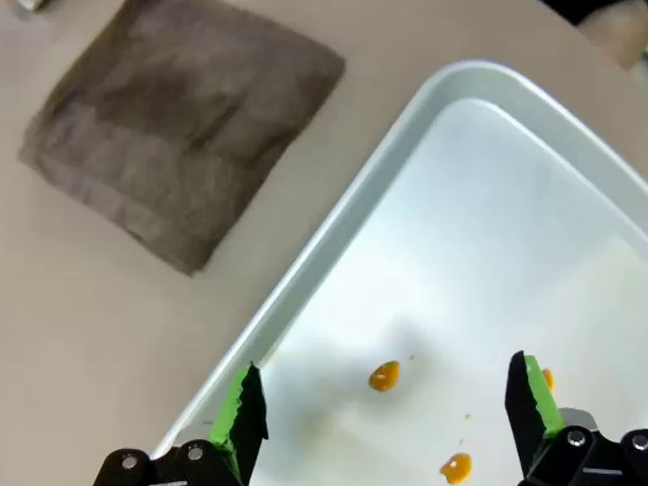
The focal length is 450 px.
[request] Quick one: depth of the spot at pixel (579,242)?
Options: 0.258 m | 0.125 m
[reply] 0.258 m
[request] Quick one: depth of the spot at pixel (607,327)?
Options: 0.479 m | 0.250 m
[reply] 0.250 m
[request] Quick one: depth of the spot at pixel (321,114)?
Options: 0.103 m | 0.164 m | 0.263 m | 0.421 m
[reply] 0.263 m
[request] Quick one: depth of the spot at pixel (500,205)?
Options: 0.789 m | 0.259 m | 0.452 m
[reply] 0.259 m
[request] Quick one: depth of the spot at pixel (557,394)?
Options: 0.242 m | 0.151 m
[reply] 0.242 m
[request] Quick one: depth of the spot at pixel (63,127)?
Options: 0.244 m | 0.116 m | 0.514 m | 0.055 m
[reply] 0.244 m
